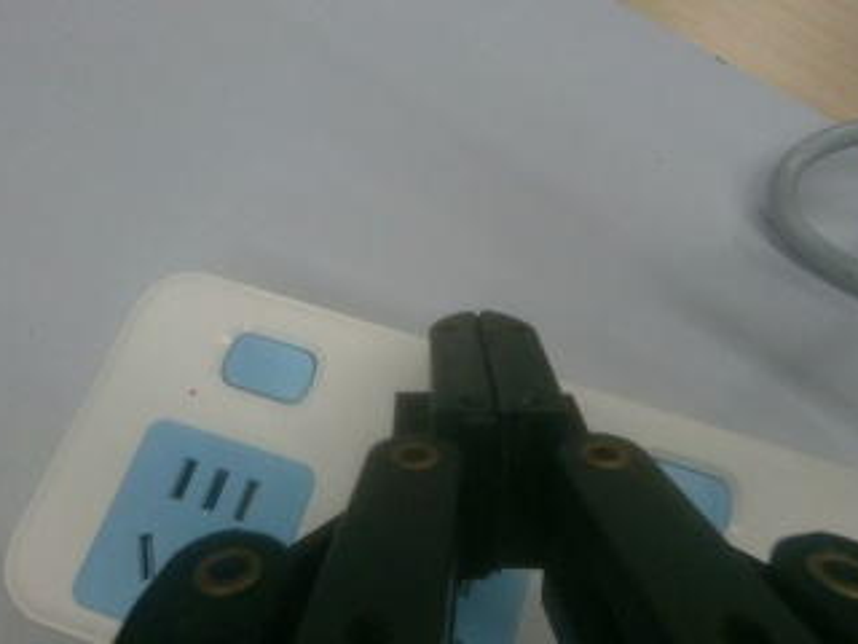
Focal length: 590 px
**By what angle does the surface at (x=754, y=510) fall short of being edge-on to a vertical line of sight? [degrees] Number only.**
88

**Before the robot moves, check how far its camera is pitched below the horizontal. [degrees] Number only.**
70

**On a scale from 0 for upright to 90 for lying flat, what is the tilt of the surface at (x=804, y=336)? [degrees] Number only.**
90

